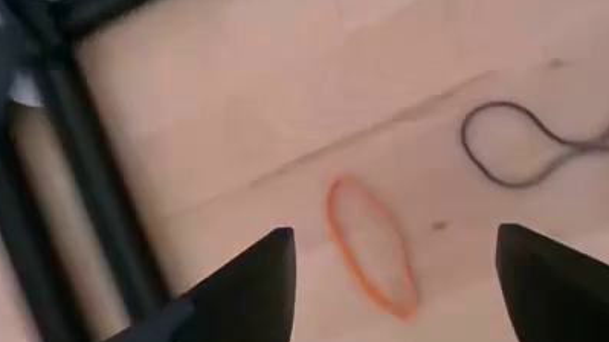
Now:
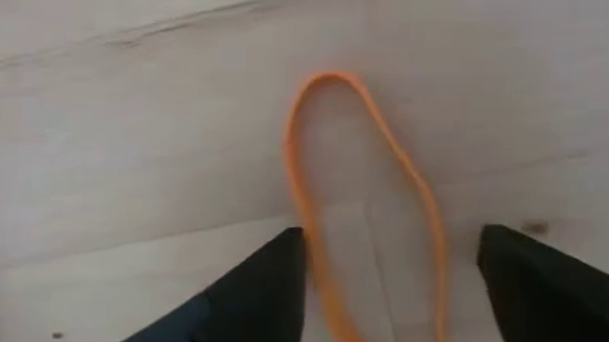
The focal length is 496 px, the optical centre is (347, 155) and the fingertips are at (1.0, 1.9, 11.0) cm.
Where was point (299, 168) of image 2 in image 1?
[332, 219]
